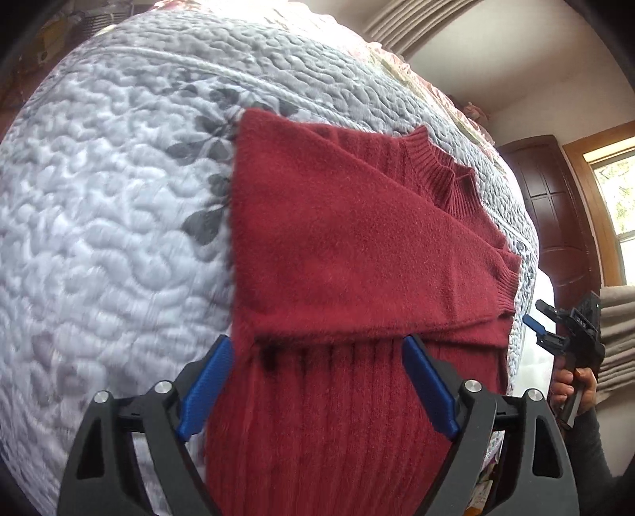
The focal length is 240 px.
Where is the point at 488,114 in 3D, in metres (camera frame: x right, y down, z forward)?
(1.406, -1.283, 1.321)

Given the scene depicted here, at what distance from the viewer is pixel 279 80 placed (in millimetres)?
185

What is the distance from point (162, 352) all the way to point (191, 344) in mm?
18

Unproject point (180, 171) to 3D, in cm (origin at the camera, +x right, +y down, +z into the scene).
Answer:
(-9.2, -6.7, 13.7)

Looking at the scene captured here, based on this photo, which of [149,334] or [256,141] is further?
[256,141]

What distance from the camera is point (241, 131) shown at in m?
0.157

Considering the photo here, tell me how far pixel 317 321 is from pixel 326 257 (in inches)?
1.85

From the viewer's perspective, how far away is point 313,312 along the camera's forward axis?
0.164 metres

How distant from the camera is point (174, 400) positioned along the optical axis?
63 mm

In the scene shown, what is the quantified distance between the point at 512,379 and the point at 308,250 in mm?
523

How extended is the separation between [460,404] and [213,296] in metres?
0.137

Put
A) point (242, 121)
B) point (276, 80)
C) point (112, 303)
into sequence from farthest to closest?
point (276, 80), point (242, 121), point (112, 303)

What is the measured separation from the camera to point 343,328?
6.65 inches

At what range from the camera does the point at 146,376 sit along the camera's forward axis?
0.326ft

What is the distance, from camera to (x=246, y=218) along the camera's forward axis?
0.153 metres

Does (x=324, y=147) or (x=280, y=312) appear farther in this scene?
(x=324, y=147)

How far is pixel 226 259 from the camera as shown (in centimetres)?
14.7

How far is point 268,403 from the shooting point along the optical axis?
5.34 inches

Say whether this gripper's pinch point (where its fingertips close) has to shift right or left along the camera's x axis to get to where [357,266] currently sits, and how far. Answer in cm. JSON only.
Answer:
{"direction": "right", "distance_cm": 3.1}

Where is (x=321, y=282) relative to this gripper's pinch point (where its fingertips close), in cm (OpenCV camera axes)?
(0.3, -2.7, 4.1)

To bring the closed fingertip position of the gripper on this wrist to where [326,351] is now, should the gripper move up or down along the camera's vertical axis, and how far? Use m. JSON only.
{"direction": "down", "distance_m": 0.023}

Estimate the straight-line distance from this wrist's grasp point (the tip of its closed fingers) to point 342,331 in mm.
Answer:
42

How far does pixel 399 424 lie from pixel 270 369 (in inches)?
5.96

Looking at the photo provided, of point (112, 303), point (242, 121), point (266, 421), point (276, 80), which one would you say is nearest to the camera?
point (112, 303)

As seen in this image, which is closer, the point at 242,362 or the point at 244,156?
the point at 242,362

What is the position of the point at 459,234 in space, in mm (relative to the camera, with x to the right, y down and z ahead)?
(172, -44, 257)

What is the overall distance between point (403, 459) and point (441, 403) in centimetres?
20.3
